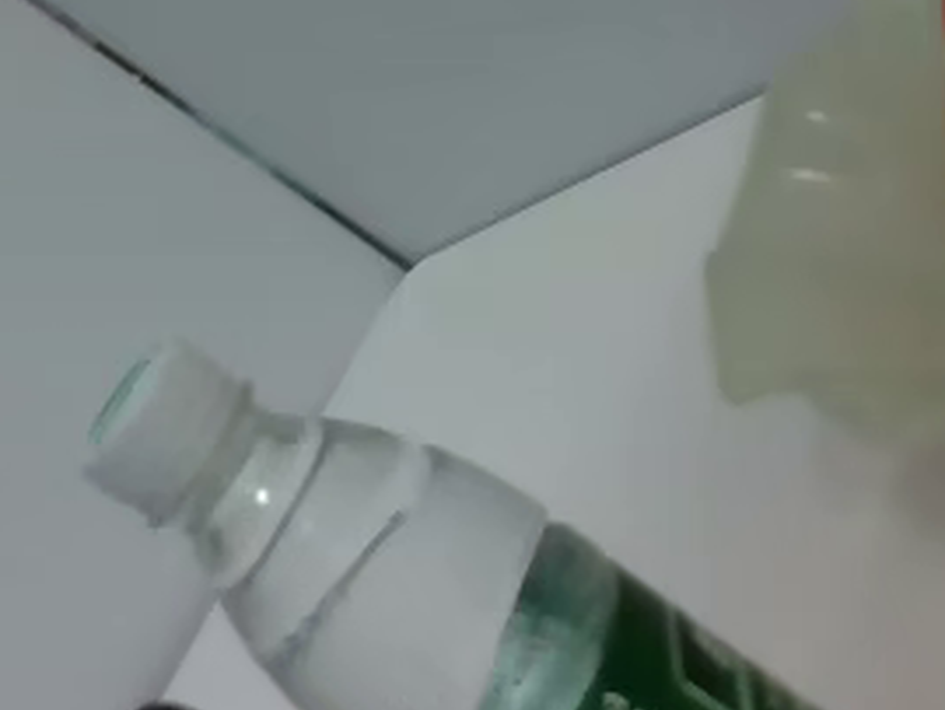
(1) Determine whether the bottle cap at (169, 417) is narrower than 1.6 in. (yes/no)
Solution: yes
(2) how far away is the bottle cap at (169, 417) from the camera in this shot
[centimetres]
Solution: 39 cm
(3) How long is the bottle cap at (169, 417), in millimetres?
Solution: 31 mm
